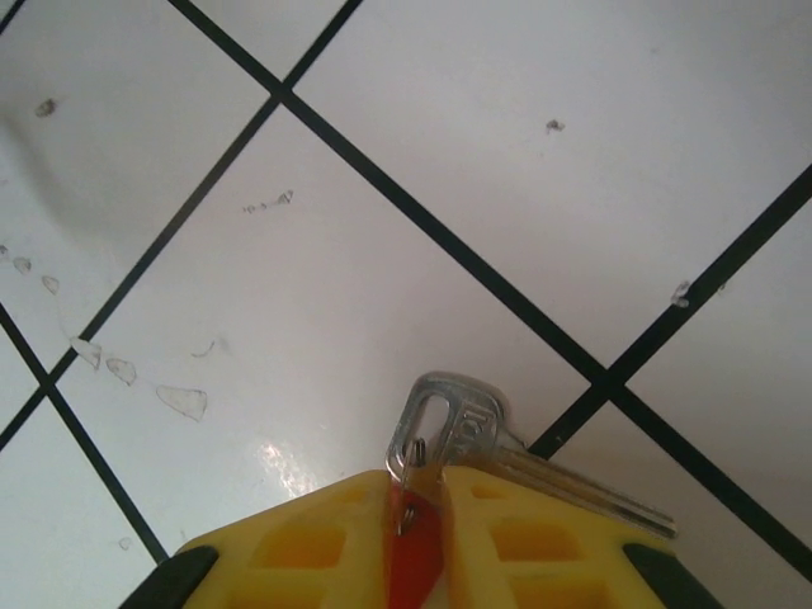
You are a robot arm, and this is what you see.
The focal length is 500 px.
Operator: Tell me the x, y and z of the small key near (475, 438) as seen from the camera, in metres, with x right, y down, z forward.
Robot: (0.014, 0.025, 0.099)
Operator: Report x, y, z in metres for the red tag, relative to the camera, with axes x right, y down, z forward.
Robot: (0.002, 0.051, 0.101)
